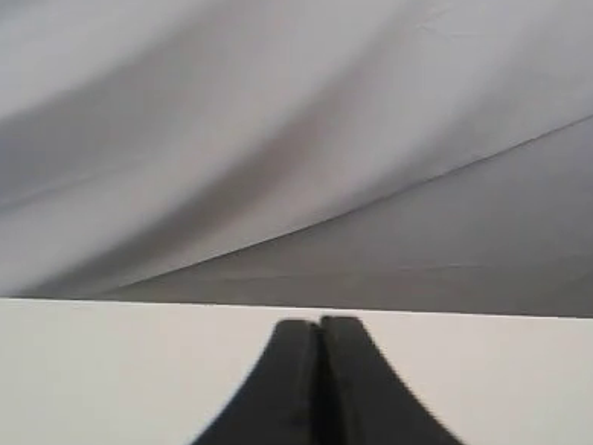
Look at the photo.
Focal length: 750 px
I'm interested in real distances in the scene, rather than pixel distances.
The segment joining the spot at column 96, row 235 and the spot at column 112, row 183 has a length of 4in.
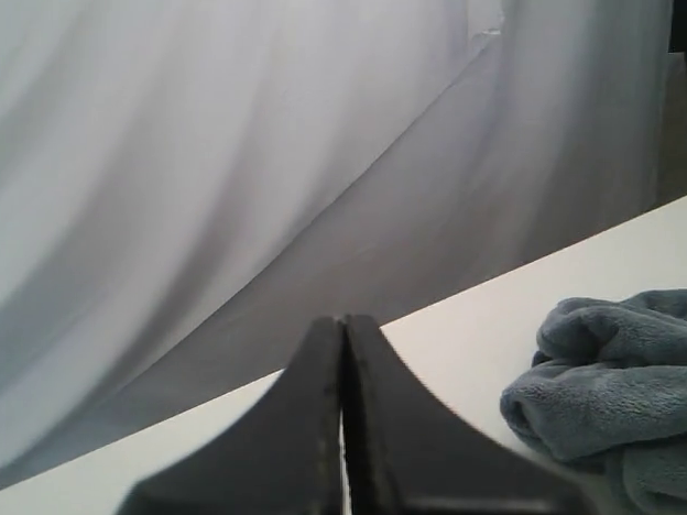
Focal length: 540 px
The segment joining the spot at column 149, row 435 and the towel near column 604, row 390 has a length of 22in.
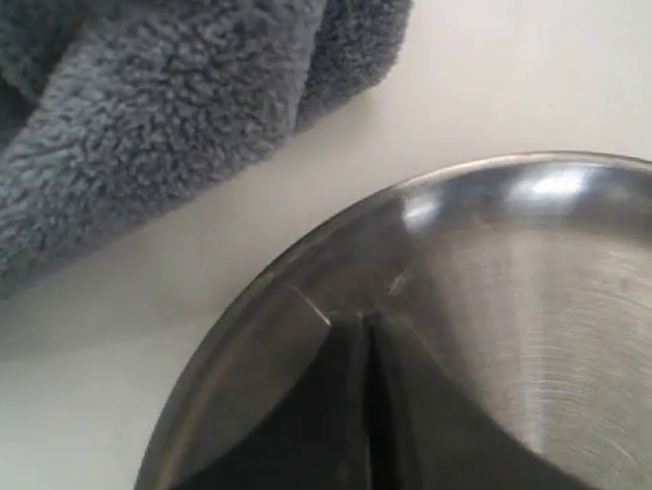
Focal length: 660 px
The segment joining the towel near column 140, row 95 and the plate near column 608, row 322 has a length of 6in.
